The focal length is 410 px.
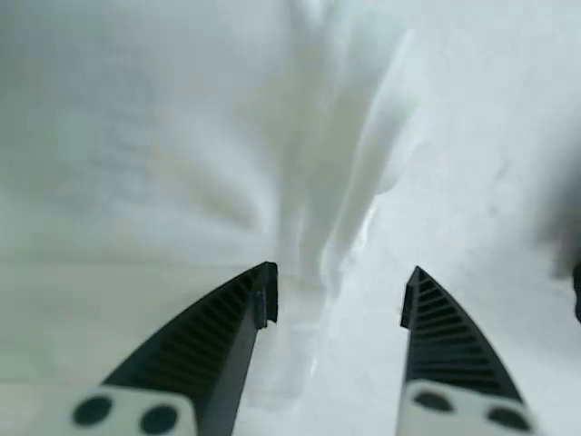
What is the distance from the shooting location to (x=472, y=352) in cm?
9.1

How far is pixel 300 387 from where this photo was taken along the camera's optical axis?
20.0cm

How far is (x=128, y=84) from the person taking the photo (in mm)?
123

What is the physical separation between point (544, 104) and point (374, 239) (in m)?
0.066

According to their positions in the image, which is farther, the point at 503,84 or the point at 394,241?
the point at 394,241

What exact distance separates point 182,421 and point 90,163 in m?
0.101

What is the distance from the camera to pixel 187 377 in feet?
0.279

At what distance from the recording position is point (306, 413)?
21.2cm

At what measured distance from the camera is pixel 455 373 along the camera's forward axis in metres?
0.084

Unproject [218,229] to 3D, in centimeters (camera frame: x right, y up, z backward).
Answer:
(-3.0, -0.4, -15.1)

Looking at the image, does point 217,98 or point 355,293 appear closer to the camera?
point 217,98

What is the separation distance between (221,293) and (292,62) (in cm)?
6.8

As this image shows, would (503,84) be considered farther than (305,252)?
No

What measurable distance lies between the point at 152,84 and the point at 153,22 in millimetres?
17

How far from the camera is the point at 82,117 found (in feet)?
0.427

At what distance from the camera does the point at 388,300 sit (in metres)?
0.165

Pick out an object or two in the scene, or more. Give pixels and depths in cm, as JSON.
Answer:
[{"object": "white shirt", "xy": [164, 136], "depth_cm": 13.2}]

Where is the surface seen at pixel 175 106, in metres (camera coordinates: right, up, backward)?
(-0.038, 0.034, -0.126)
